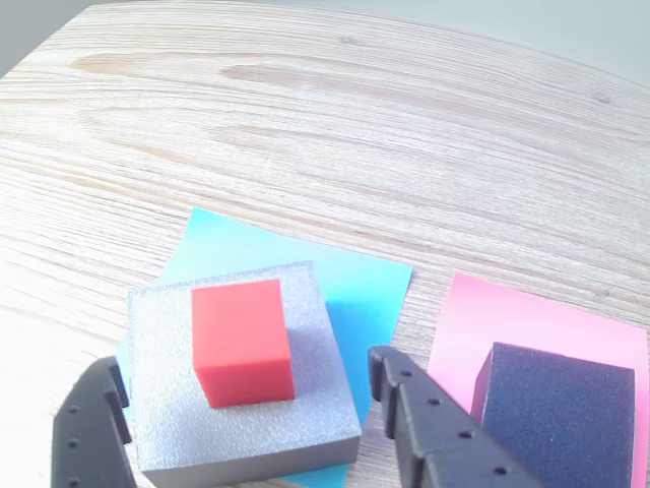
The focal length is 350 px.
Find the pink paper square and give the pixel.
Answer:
(527, 320)

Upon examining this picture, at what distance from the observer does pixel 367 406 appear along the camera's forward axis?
19.3cm

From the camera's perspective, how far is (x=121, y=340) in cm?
20.8

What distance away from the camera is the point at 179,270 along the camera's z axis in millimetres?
232

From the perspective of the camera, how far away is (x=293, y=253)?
9.50 inches

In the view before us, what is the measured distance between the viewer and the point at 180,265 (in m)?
0.23

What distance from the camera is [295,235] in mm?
250

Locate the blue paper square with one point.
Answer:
(354, 290)

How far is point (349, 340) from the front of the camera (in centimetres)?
21.2

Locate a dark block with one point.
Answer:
(565, 403)

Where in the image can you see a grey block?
[245,380]

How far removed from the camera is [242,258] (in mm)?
238
